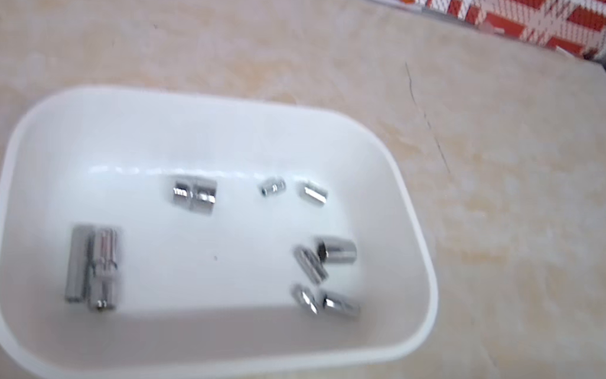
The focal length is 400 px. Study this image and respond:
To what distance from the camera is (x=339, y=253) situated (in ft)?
0.99

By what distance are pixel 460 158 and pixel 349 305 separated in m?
0.23

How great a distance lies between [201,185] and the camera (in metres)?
0.28

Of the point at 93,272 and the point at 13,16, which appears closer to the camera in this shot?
the point at 93,272

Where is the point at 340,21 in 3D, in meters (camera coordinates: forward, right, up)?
(0.502, 0.039, 0.185)

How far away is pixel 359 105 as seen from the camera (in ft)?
1.41

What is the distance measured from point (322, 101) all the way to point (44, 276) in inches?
11.49

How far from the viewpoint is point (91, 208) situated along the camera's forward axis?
10.01 inches

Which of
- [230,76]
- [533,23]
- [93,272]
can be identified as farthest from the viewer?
[533,23]

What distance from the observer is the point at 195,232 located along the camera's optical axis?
10.91 inches

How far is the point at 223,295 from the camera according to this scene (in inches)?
10.34

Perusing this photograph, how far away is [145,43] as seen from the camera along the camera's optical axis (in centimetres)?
36.0

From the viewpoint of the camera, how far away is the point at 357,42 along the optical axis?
0.49 m

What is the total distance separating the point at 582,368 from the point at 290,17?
416 millimetres

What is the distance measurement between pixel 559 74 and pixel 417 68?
25.1 centimetres

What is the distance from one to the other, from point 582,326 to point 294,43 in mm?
369

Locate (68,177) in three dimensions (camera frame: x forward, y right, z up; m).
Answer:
(0.251, -0.160, 0.008)

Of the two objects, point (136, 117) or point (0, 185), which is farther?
point (136, 117)

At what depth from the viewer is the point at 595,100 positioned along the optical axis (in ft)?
2.06

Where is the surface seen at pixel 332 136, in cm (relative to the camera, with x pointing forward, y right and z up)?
(30.8, 2.0, 3.6)

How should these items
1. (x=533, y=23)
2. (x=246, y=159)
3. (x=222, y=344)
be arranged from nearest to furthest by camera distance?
(x=222, y=344), (x=246, y=159), (x=533, y=23)

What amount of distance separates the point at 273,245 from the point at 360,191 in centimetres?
7.8

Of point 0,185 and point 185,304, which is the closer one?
point 0,185
